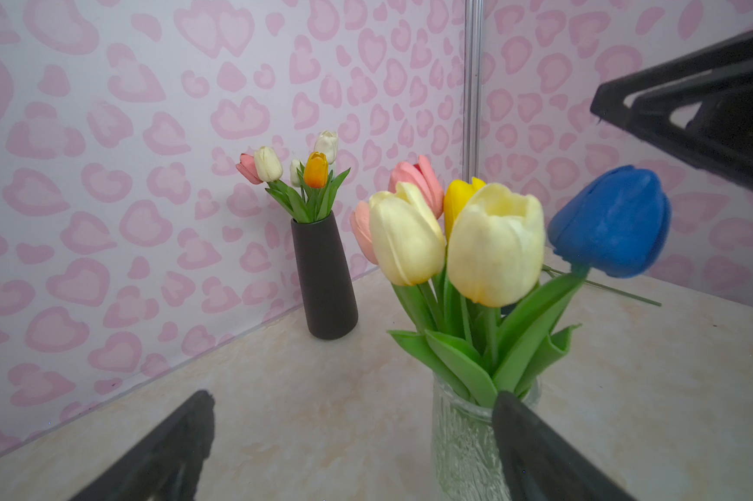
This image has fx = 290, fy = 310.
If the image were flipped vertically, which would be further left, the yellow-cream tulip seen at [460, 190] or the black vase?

the black vase

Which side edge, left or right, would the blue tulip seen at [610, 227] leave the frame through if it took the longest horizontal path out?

left

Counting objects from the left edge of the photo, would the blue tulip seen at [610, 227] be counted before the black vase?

no

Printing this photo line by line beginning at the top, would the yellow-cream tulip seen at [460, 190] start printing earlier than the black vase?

yes

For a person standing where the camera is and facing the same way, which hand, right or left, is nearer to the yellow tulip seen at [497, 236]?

right

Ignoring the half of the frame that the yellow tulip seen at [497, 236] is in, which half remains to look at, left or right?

left

